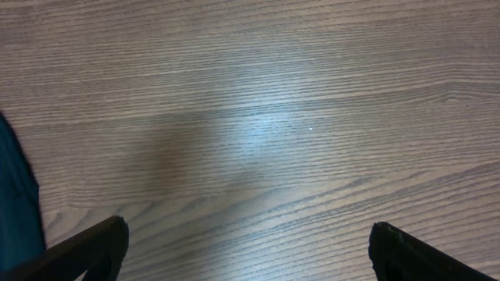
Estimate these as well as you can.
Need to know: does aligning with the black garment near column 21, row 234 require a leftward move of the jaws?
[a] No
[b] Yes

[b] Yes

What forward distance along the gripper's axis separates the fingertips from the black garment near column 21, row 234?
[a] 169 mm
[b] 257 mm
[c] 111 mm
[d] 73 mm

[c] 111 mm

